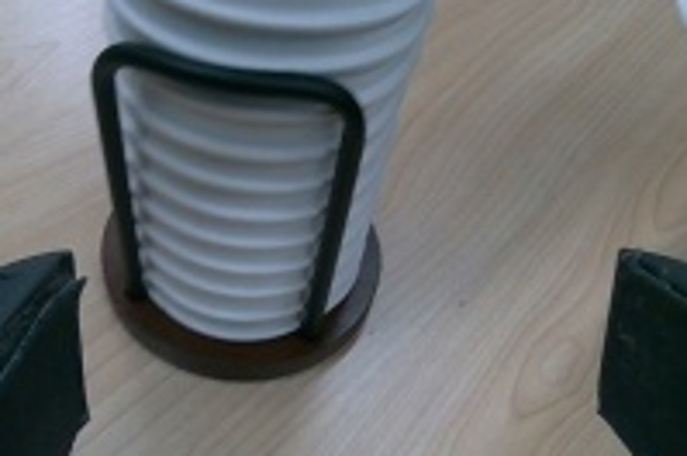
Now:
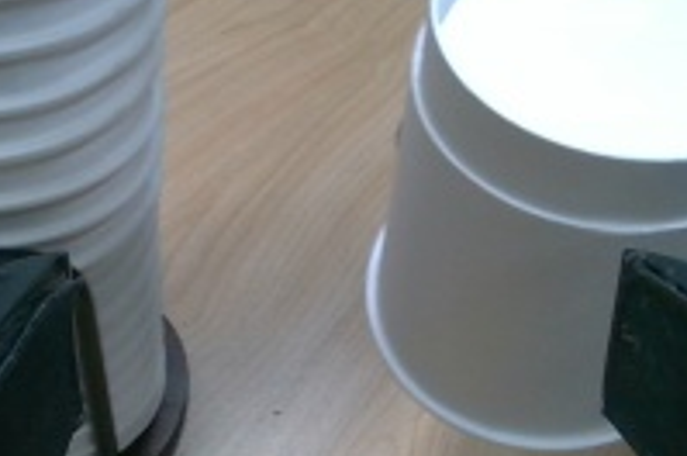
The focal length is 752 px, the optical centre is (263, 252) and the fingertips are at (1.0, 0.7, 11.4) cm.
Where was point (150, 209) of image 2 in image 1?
[411, 65]
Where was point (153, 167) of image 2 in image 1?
[426, 23]
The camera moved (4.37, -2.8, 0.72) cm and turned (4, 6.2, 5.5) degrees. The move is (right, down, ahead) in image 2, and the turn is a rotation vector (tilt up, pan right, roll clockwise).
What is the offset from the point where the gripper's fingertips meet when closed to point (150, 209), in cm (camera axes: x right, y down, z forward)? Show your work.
Same point in image 1: (411, 65)
Lens distortion: small
With the camera's turn undone = (411, 65) rotated by (-4, -6.2, -5.5) degrees = (311, 113)
Disparity in x = 311 − 150 = 161 px
Pixels from centre = 311 − 263 = 48 px
Depth = (focal length × move right − pixels from centre × move ahead) ÷ disparity = (752 × 4.37 − 48 × 0.72) ÷ 161 = (3286.24 − 34.56) ÷ 161 = 3251.68 ÷ 161 = 20.2 cm
Right of the camera = (x − centre x) × depth ÷ focal length = (150 − 263) × 20.2 ÷ 752 = -3.0 cm
Down from the camera = (y − centre y) × depth ÷ focal length = (209 − 252) × 20.2 ÷ 752 = -1.2 cm
From the fingertips = (right, down, depth) − fingertips = (-3.0, -1.2, 20.2) − (1.0, 0.7, 11.4) = (-4.0, -1.9, 8.8) cm
Between the fingers? no
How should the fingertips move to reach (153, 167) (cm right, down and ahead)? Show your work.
Same point in image 1: (426, 23)
Lens distortion: small
With the camera's turn undone = (426, 23) rotated by (-4, -6.2, -5.5) degrees = (321, 72)
Disparity in x = 321 − 153 = 168 px
Pixels from centre = 321 − 263 = 58 px
Depth = (focal length × move right − pixels from centre × move ahead) ÷ disparity = (752 × 4.37 − 58 × 0.72) ÷ 168 = (3286.24 − 41.76) ÷ 168 = 3244.48 ÷ 168 = 19.3 cm
Right of the camera = (x − centre x) × depth ÷ focal length = (153 − 263) × 19.3 ÷ 752 = -2.8 cm
Down from the camera = (y − centre y) × depth ÷ focal length = (167 − 252) × 19.3 ÷ 752 = -2.2 cm
From the fingertips = (right, down, depth) − fingertips = (-2.8, -2.2, 19.3) − (1.0, 0.7, 11.4) = (-3.8, -2.9, 7.9) cm
Between the fingers? no
